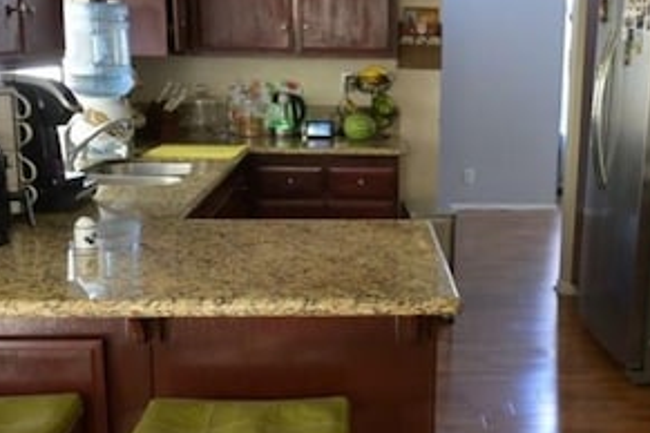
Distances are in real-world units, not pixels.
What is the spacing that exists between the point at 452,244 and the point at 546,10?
3.30 m

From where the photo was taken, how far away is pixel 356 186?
4.85m

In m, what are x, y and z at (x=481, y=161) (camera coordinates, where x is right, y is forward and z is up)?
(1.34, 7.77, 0.47)

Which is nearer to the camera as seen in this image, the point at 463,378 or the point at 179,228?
the point at 179,228

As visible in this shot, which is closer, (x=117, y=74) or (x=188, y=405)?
(x=188, y=405)

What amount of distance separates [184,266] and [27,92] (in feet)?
3.02

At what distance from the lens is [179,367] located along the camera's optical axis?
2.18 meters

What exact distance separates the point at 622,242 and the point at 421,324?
2151mm

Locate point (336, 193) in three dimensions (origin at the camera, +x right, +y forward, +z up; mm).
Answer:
(67, 4849, 120)

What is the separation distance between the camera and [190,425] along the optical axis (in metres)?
1.93

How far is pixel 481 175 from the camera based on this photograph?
7.79 meters

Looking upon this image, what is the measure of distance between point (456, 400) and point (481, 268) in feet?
7.58

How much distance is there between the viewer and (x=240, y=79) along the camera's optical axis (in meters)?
5.34

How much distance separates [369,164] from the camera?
482 centimetres

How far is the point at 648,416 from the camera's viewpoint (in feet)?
11.5

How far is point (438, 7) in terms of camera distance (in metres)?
5.21

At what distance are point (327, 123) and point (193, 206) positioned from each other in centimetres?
203

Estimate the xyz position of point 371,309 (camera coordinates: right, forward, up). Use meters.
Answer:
(0.10, 1.92, -0.20)

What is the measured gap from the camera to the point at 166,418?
195cm

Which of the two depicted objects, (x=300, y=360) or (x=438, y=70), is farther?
(x=438, y=70)

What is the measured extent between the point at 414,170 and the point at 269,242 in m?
3.04

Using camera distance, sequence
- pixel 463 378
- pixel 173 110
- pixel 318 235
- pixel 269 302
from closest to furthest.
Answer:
pixel 269 302 < pixel 318 235 < pixel 463 378 < pixel 173 110

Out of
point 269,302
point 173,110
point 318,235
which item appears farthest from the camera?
point 173,110
